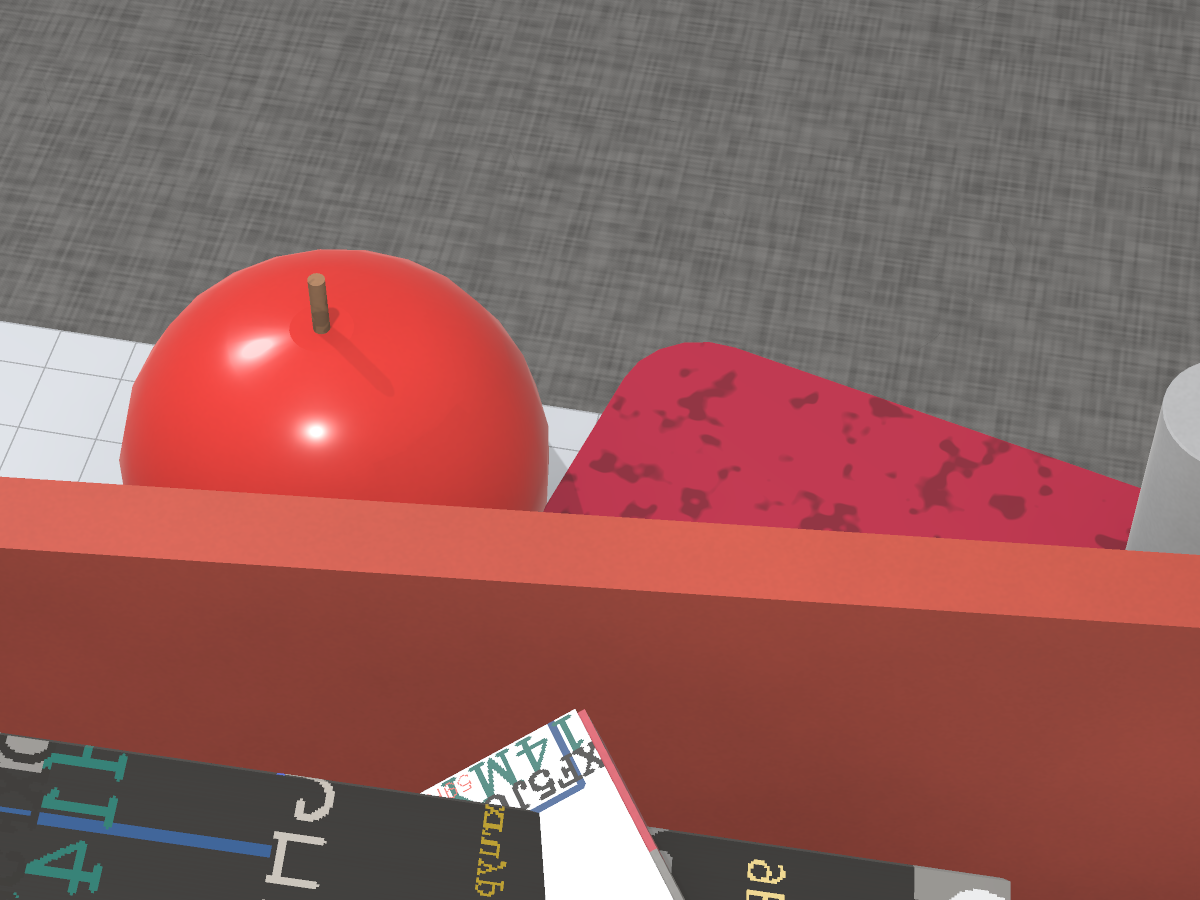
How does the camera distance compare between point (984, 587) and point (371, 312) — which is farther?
point (371, 312)

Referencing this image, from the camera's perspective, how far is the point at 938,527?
0.44 meters

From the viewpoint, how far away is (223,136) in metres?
1.76

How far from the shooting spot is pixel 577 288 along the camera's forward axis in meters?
1.67

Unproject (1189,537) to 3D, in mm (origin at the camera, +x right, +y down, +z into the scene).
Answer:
(89, 13, 408)

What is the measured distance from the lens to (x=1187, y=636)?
0.34m

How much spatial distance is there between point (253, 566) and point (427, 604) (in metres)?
0.02

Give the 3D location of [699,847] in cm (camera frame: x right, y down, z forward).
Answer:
(1.2, 4.8, 32.4)

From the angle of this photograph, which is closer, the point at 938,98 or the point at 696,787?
the point at 696,787

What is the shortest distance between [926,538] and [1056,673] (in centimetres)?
2.4

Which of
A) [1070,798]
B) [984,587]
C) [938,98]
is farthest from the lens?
[938,98]

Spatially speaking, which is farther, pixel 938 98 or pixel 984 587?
pixel 938 98

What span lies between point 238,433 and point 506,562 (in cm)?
5.8

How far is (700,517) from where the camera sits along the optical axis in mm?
444

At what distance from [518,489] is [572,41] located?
1448mm

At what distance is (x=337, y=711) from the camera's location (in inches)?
14.50

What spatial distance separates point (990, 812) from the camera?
375 millimetres

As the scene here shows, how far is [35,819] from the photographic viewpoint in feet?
1.03

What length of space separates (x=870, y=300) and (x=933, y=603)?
1.34m

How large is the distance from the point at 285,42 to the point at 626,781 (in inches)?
58.72

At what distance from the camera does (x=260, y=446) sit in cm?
38.2

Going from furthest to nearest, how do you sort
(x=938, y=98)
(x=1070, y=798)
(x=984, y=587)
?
(x=938, y=98) → (x=1070, y=798) → (x=984, y=587)

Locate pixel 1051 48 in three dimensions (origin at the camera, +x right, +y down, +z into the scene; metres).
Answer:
(0.304, -0.270, 1.814)
